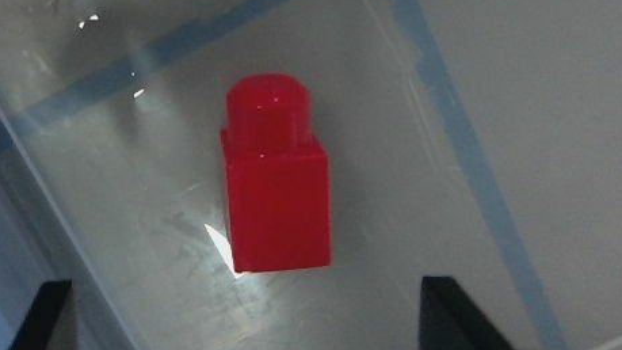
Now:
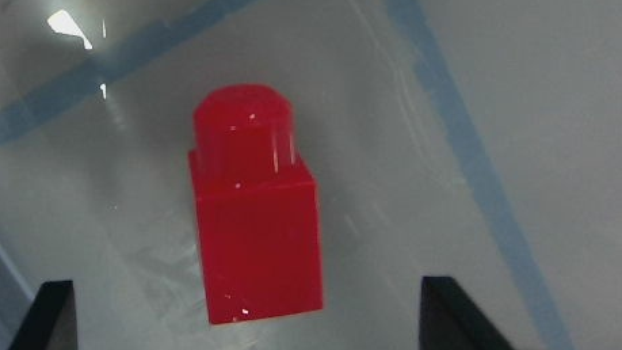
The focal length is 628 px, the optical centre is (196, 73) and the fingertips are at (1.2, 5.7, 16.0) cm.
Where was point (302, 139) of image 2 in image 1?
[317, 122]
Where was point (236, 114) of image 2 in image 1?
[262, 96]
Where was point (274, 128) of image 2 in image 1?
[294, 110]
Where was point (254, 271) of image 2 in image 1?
[273, 228]
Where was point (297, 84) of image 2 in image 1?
[314, 76]
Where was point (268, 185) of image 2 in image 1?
[288, 156]
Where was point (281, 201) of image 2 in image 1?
[298, 170]
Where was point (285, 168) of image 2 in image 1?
[302, 144]
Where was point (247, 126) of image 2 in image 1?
[271, 106]
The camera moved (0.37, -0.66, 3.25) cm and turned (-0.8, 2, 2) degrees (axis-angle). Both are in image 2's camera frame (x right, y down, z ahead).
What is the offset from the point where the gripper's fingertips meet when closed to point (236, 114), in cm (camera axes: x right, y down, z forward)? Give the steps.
In image 1: (262, 96)
Lens distortion: small
Corrected for the turn = (262, 96) rotated by (0.8, -2, -2) degrees = (240, 85)
Shift in y = 85 − 114 = -29 px
Pixels from centre = 85 − 73 = 12 px
Depth = (focal length × move down − pixels from centre × move ahead) ÷ shift = (628 × (-0.66) − 12 × 3.25) ÷ (-29) = (-414.48 − 39) ÷ (-29) = -453.48 ÷ (-29) = 15.6 cm
Right of the camera = (x − centre x) × depth ÷ focal length = (236 − 196) × 15.6 ÷ 628 = 1.0 cm
Down from the camera = (y − centre y) × depth ÷ focal length = (114 − 73) × 15.6 ÷ 628 = 1.0 cm
From the fingertips = (right, down, depth) − fingertips = (1.0, 1.0, 15.6) − (1.2, 5.7, 16.0) = (-0.2, -4.7, -0.4) cm
Would closing now pinch that exact spot? no
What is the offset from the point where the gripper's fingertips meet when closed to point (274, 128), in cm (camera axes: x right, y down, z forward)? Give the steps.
In image 1: (294, 110)
Lens distortion: small
Corrected for the turn = (294, 110) rotated by (0.8, -2, -2) degrees = (273, 98)
Shift in y = 98 − 128 = -30 px
Pixels from centre = 98 − 73 = 25 px
Depth = (focal length × move down − pixels from centre × move ahead) ÷ shift = (628 × (-0.66) − 25 × 3.25) ÷ (-30) = (-414.48 − 81.25) ÷ (-30) = -495.73 ÷ (-30) = 16.5 cm
Right of the camera = (x − centre x) × depth ÷ focal length = (274 − 196) × 16.5 ÷ 628 = 2.0 cm
Down from the camera = (y − centre y) × depth ÷ focal length = (128 − 73) × 16.5 ÷ 628 = 1.4 cm
From the fingertips = (right, down, depth) − fingertips = (2.0, 1.4, 16.5) − (1.2, 5.7, 16.0) = (0.8, -4.3, 0.5) cm
Would closing now pinch that exact spot? no
